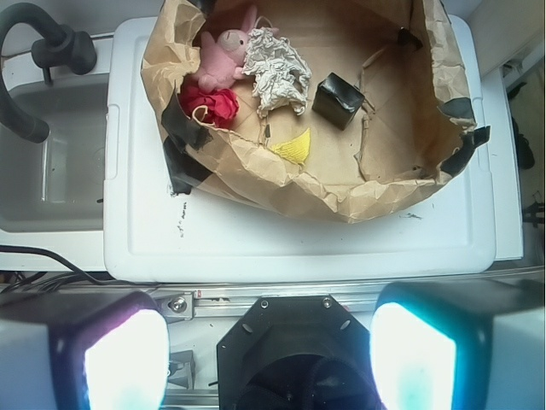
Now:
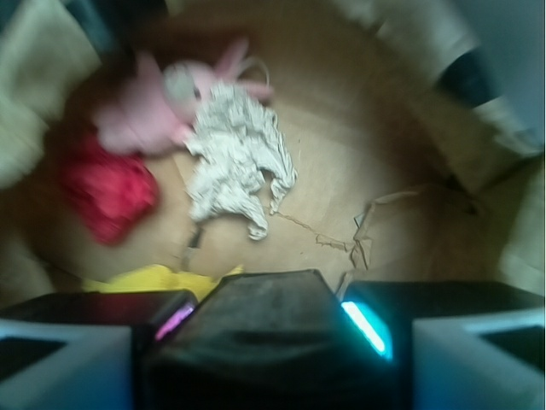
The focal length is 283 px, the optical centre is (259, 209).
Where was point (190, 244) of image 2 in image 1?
[265, 134]
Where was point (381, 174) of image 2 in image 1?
[358, 54]
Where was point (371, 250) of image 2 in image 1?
[372, 98]
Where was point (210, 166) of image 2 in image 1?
[263, 73]
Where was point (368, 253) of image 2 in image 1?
[371, 101]
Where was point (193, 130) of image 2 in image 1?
[245, 65]
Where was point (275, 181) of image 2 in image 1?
[300, 77]
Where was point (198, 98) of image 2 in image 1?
[243, 44]
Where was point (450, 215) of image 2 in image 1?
[408, 59]
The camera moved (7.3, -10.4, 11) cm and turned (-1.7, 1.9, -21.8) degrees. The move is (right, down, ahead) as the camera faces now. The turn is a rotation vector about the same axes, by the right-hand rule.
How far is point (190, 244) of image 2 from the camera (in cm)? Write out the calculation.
In image 1: (265, 134)
Lens distortion: small
Corrected for the turn = (265, 134) rotated by (1.7, -1.9, 21.8) degrees = (285, 131)
Shift in y = 131 - 244 = -113 px
Pixels from centre = 131 - 209 = -78 px
Depth = (focal length * move down - pixels from centre * move ahead) / shift = (283 * (-10.4) - (-78) * 11) / (-113) = (-2943.2 - (-858)) / (-113) = -2085.2 / (-113) = 18.5 cm
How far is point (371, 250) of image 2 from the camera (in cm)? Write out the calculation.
In image 1: (372, 98)
Lens distortion: small
Corrected for the turn = (372, 98) rotated by (1.7, -1.9, 21.8) degrees = (397, 138)
Shift in y = 138 - 250 = -112 px
Pixels from centre = 138 - 209 = -71 px
Depth = (focal length * move down - pixels from centre * move ahead) / shift = (283 * (-10.4) - (-71) * 11) / (-112) = (-2943.2 - (-781)) / (-112) = -2162.2 / (-112) = 19.3 cm
